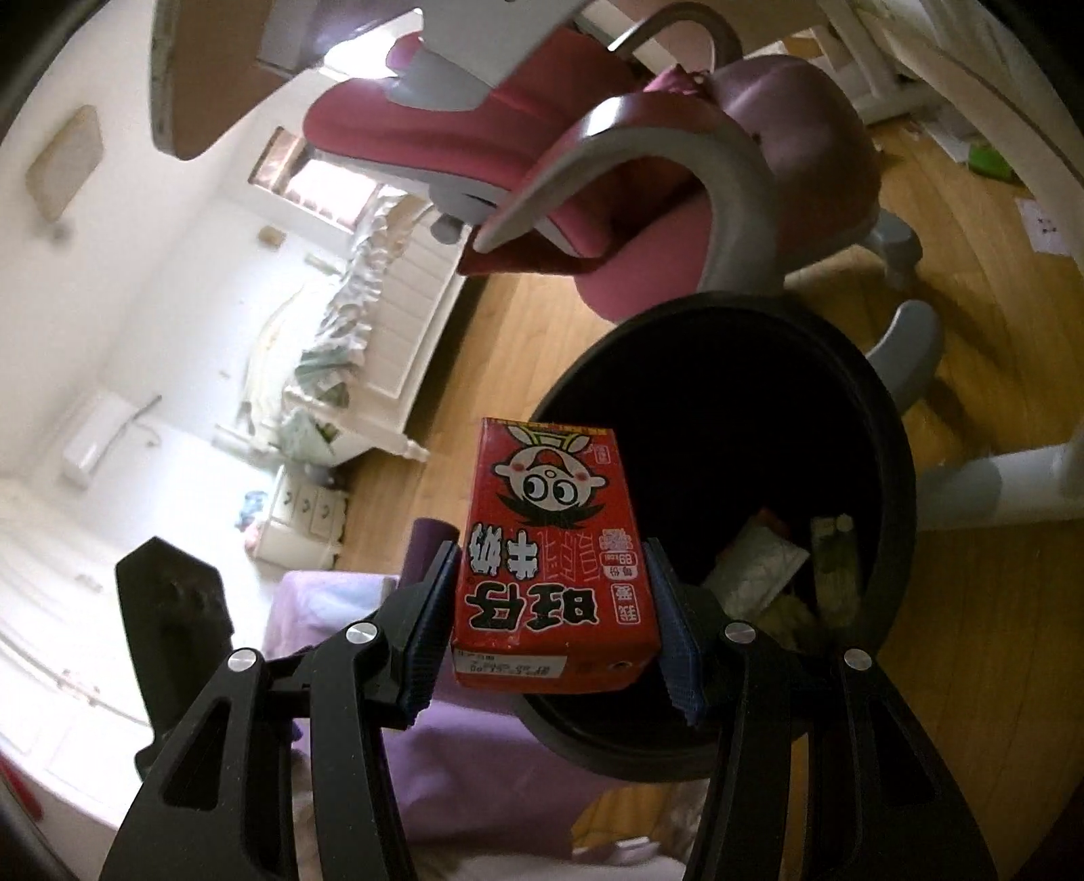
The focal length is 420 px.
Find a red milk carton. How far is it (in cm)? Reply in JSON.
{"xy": [555, 610], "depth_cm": 9.8}
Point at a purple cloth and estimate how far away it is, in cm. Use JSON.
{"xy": [472, 778], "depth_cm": 26.9}
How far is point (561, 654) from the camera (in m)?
0.092
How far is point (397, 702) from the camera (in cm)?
6.6
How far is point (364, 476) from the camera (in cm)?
269.3
